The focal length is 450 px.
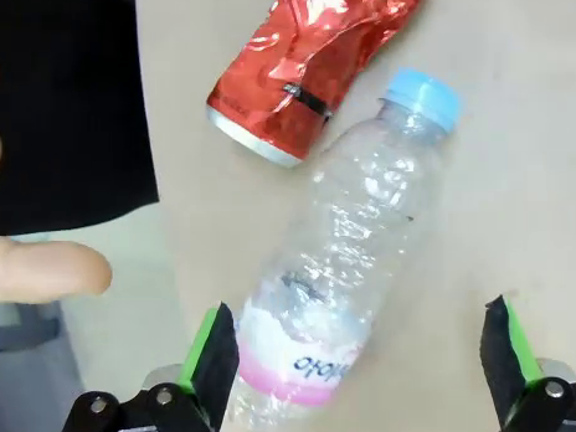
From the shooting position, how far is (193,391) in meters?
0.102

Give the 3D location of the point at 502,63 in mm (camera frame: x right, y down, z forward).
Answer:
(99, -71, 185)

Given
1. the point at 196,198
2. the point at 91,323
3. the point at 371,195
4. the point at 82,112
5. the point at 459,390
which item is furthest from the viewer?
the point at 91,323

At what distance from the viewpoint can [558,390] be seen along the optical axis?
0.085 meters

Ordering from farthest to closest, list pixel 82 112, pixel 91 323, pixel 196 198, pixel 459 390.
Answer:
pixel 91 323 > pixel 82 112 > pixel 196 198 > pixel 459 390

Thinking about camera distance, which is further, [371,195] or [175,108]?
[175,108]

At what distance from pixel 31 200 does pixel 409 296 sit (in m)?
0.308

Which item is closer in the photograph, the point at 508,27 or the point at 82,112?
the point at 508,27

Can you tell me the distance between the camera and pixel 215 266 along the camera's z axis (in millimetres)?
233

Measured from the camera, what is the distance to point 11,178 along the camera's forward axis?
11.97 inches

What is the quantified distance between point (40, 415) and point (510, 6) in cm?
199.3

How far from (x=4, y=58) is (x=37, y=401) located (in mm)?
1747

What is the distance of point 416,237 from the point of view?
200 mm

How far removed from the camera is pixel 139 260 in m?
1.332

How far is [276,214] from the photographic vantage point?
22.2cm

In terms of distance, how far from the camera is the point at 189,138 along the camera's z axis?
0.236m

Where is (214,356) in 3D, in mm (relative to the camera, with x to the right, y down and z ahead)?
(-21, 39, 121)

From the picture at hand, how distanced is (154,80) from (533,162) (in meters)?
0.205

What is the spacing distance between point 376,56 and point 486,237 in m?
0.100

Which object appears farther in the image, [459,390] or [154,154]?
[154,154]

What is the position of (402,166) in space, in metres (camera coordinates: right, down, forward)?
(0.045, -0.019, 0.171)

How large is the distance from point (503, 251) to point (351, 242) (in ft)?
0.245

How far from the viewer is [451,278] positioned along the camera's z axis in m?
0.196
